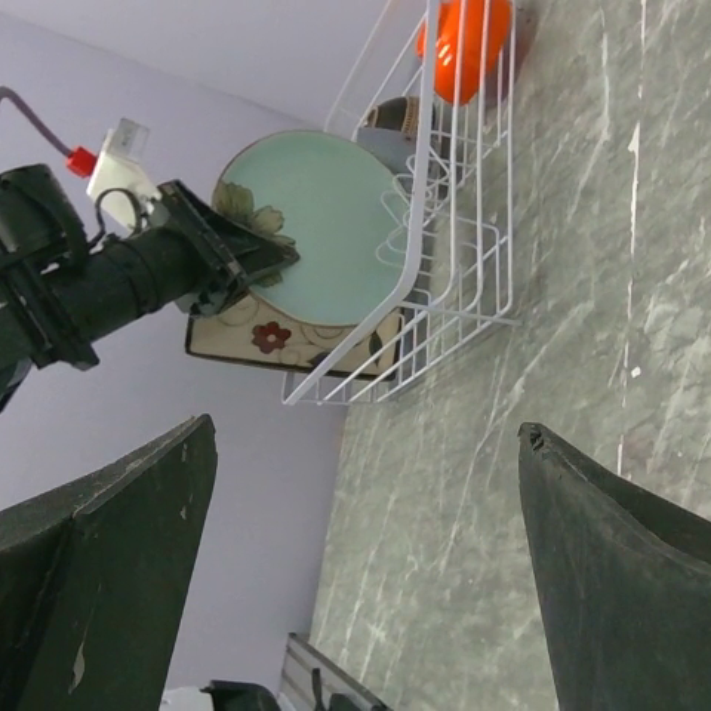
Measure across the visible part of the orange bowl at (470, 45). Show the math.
True size ≈ 6.3 cm
Edges: (436, 46), (500, 54)
Apparent size = √((500 - 436)² + (54 - 46)²) = 64 px
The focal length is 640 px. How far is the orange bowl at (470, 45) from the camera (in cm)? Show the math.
Depth = focal length · true size / apparent size = 640 · 6.3 / 64 = 63.0 cm
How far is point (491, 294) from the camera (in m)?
0.561
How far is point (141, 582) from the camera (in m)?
0.105
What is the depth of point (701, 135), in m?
0.373
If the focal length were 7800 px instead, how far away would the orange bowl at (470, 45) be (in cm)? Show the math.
Depth = focal length · true size / apparent size = 7800 · 6.3 / 64 = 767.8 cm
